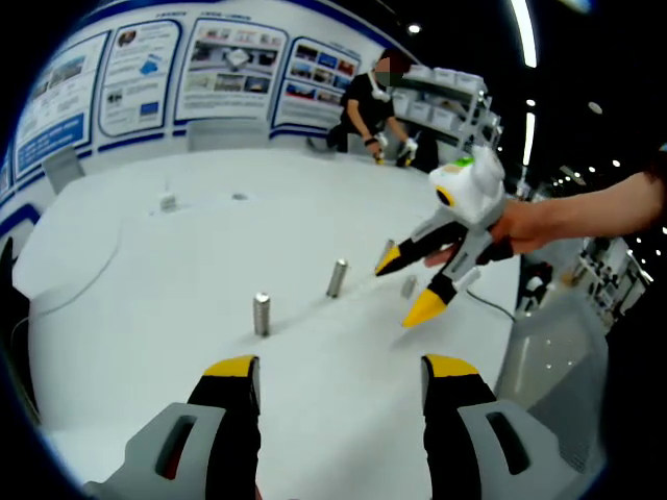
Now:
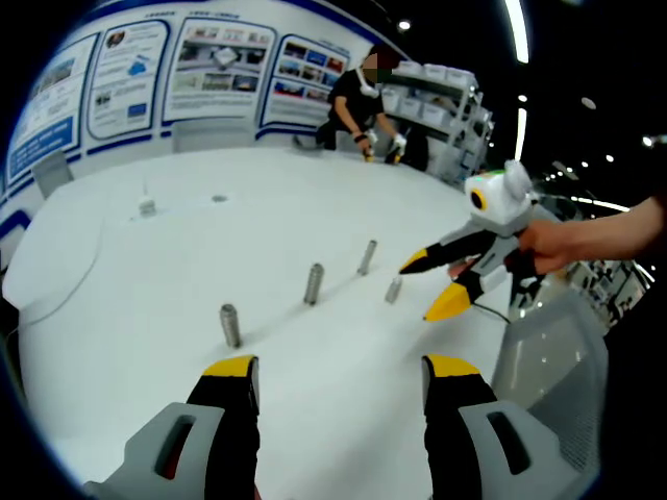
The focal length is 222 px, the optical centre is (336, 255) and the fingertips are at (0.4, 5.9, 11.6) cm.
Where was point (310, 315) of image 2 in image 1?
[331, 308]
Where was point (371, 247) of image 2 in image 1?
[389, 245]
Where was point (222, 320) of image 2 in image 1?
[255, 307]
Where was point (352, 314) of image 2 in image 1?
[372, 307]
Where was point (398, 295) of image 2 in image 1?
[413, 290]
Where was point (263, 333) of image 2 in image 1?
[286, 325]
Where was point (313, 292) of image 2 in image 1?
[335, 286]
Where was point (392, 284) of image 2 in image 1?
[408, 280]
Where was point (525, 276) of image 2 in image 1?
[532, 275]
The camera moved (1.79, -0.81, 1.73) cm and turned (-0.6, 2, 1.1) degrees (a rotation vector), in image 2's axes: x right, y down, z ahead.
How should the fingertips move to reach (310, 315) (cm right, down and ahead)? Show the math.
Match in image 1: (331, 308)
Lens distortion: too large to triangulate
Estimated depth ≈ 25.7 cm
Right of the camera ≈ -3.2 cm
Down from the camera ≈ 7.2 cm
From the fingertips = (right, down, depth) - fingertips = (-3.2, 7.2, 25.7) - (0.4, 5.9, 11.6) = (-3.6, 1.3, 14.1) cm
Between the fingers? no
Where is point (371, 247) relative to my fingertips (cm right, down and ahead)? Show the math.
Match in image 1: (389, 245)
Lens distortion: small
Without the rotation = (389, 245) rotated by (0.6, -2, -1.1) degrees = (381, 242)
Shift in x = 381 - 371 = 10 px
Pixels from centre = 381 - 336 = 45 px
Depth = (focal length * move right - pixels from centre * move ahead) / shift = (222 * 1.79 - 45 * 1.73) / 10 = (397.38 - 77.85) / 10 = 319.53 / 10 = 32.0 cm
Right of the camera = (x - centre x) * depth / focal length = (371 - 336) * 32.0 / 222 = 5.0 cm
Down from the camera = (y - centre y) * depth / focal length = (247 - 255) * 32.0 / 222 = -1.2 cm
From the fingertips = (right, down, depth) - fingertips = (5.0, -1.2, 32.0) - (0.4, 5.9, 11.6) = (4.6, -7.1, 20.4) cm
Between the fingers? no
